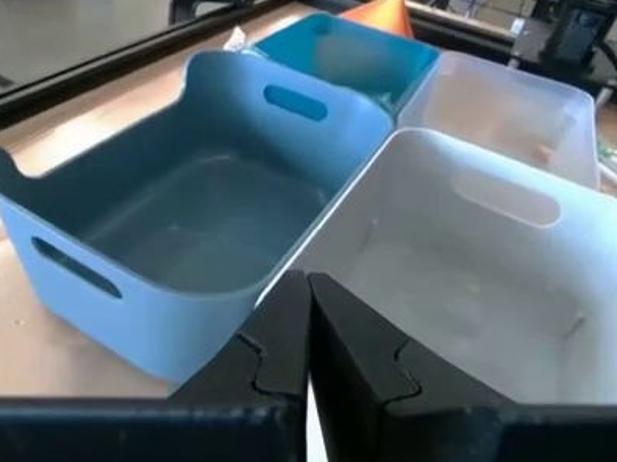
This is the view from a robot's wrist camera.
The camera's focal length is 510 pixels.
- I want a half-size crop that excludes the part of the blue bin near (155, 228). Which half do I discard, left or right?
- left
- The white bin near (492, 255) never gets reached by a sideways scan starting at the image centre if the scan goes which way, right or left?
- left
